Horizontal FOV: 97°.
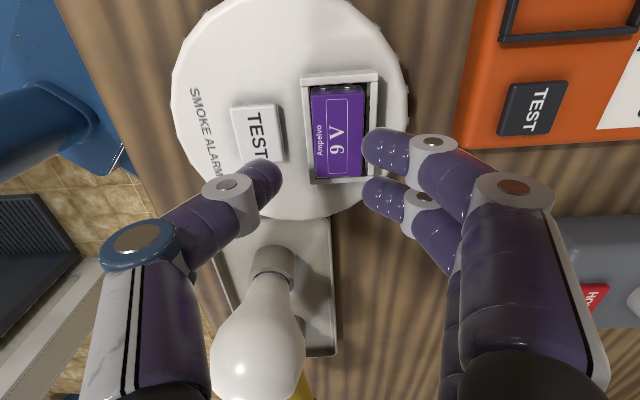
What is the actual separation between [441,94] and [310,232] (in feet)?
0.44

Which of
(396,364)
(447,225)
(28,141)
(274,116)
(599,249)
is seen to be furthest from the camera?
(28,141)

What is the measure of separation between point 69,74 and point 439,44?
968 mm

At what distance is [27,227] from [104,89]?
1698mm

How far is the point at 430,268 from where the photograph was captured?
26.0cm

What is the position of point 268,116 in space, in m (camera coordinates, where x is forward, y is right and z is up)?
(0.153, -0.028, 0.045)

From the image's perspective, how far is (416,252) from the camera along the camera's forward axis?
0.815ft

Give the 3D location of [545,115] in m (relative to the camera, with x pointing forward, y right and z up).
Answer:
(0.152, 0.120, 0.045)

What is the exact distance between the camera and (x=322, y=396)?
40.4 centimetres

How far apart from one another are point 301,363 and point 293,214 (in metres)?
0.09

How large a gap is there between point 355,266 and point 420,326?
4.77 inches

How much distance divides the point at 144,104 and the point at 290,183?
4.03 inches

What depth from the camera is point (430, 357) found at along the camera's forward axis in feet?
1.14

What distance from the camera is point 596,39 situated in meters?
0.14

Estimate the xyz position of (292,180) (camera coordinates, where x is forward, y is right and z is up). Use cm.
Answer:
(18.2, -1.8, 1.2)

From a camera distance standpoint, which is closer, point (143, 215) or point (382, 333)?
point (382, 333)

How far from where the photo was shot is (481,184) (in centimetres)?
7.5

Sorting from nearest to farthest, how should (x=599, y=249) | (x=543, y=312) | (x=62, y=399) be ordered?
(x=543, y=312) → (x=599, y=249) → (x=62, y=399)

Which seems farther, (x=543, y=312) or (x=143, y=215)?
(x=143, y=215)

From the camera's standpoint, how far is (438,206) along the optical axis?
10.7 centimetres

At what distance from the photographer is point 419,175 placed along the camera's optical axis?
9.7 cm

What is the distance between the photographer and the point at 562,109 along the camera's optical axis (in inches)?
6.13

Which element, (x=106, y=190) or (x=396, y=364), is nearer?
(x=396, y=364)
